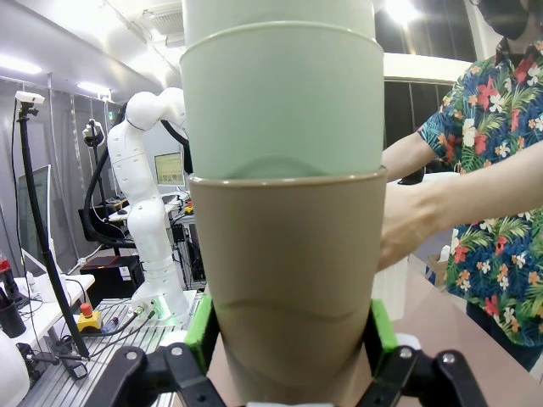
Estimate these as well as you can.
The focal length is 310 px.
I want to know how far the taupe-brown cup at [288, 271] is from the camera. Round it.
Around 0.1 meters.
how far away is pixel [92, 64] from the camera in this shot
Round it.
Looks like 3.0 meters.
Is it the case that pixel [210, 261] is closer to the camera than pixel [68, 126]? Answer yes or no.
yes
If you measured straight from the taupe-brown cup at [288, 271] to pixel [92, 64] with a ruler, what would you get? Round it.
The distance is about 4.1 meters.
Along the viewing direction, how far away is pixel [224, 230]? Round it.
About 0.1 meters from the camera.
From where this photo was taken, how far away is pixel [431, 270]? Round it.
Roughly 2.2 meters.
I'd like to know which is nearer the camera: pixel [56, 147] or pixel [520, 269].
Pixel [520, 269], by the look of it.
